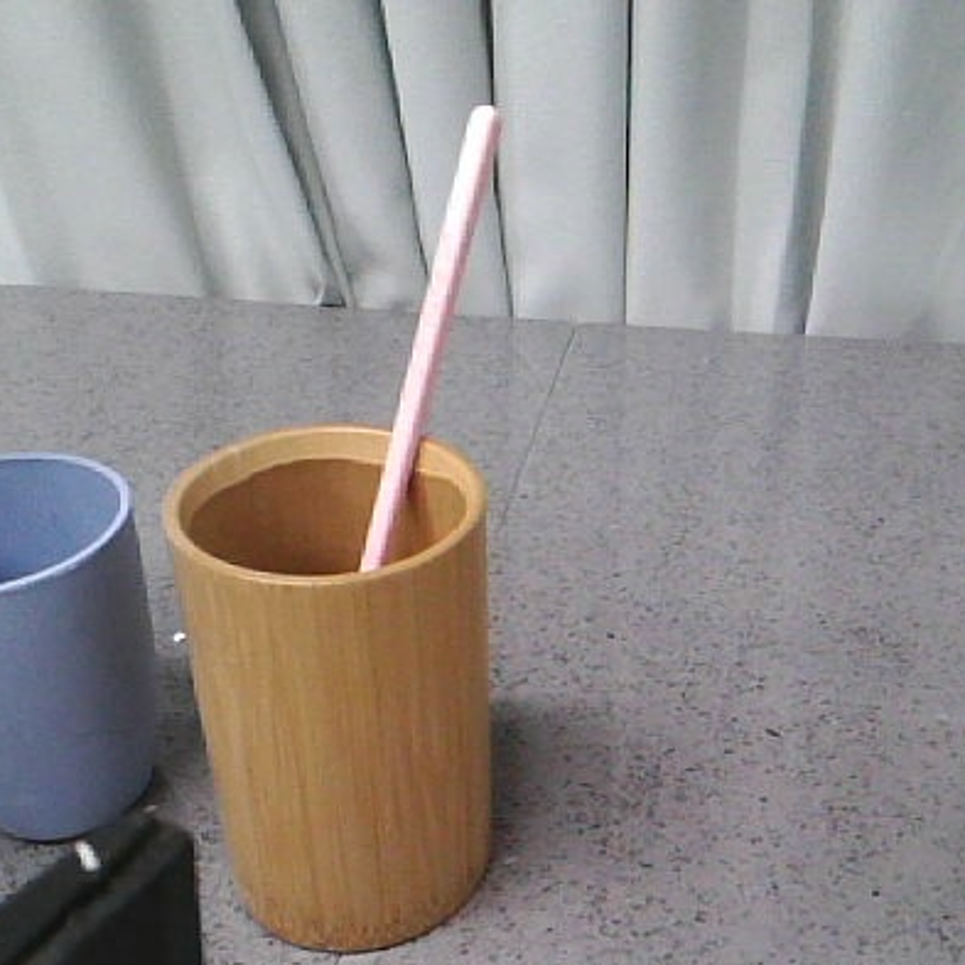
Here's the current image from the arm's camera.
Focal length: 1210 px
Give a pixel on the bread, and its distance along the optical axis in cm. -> not found
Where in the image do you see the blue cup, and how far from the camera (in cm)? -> <11, 639>, 33.1 cm
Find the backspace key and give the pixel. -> no backspace key visible
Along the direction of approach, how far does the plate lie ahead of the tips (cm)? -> no plate visible
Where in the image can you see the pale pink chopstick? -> <426, 344>
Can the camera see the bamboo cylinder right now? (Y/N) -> Y
